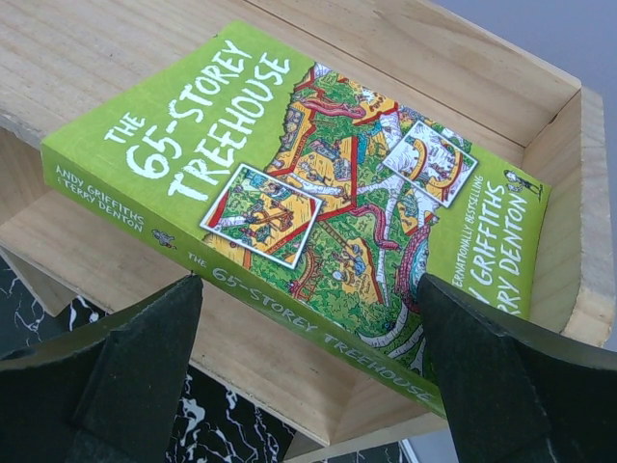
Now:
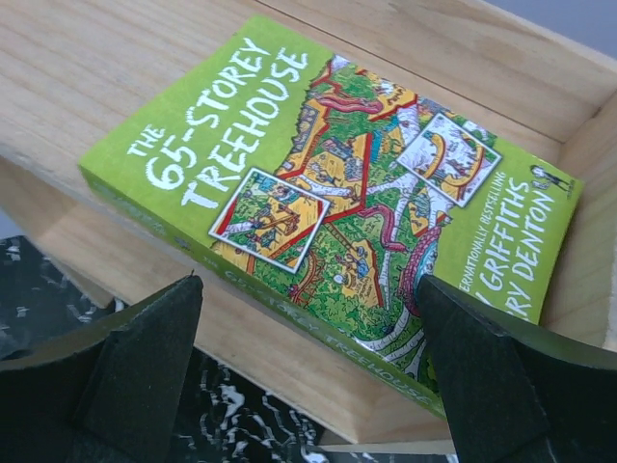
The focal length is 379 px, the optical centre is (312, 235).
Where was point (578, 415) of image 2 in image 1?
on the gripper
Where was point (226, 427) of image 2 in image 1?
[185, 444]
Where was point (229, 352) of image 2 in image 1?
[200, 352]
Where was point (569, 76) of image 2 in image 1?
[530, 85]
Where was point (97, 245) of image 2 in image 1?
[60, 239]
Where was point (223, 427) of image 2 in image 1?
[182, 444]
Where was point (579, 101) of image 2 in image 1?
[539, 108]
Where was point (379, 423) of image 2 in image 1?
[352, 421]
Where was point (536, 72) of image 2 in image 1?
[502, 80]
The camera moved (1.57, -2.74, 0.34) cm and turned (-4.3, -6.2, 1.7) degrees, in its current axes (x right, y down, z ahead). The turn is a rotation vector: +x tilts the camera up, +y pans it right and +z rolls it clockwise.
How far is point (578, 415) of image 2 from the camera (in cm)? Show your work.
In image 1: it moves with the camera, so can't triangulate
Estimated depth ≈ 6.0 cm
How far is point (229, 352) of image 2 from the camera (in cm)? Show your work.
In image 1: (200, 352)
Lens distortion: small
With the camera's turn undone = (200, 352) rotated by (4.3, 6.2, -1.7) degrees = (248, 322)
Shift in y = 322 - 352 = -30 px
Pixels from centre = 322 - 235 = 87 px
Depth = (focal length * move down - pixels from centre * move ahead) / shift = (379 * (-2.74) - 87 * 0.34) / (-30) = (-1038.46 - 29.58) / (-30) = -1068.04 / (-30) = 35.6 cm
